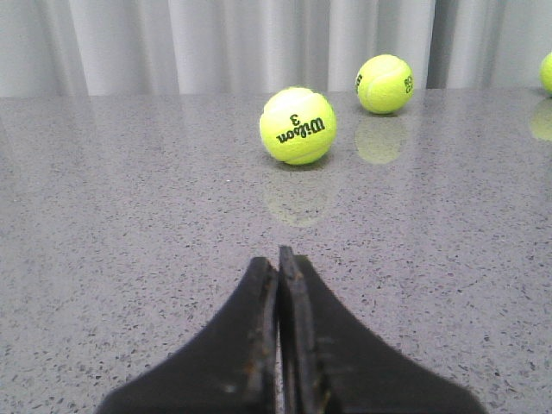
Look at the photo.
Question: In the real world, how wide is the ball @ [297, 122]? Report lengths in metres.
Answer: 0.066

